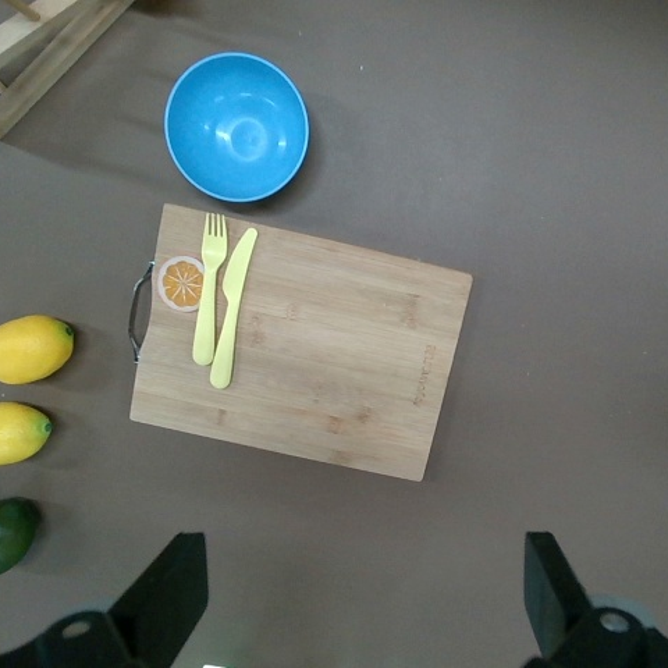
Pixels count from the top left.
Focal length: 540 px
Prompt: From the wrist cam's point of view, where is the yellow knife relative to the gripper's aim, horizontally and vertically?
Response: 165 mm to the left / 90 mm up

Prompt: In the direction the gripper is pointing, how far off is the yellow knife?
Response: 408 mm

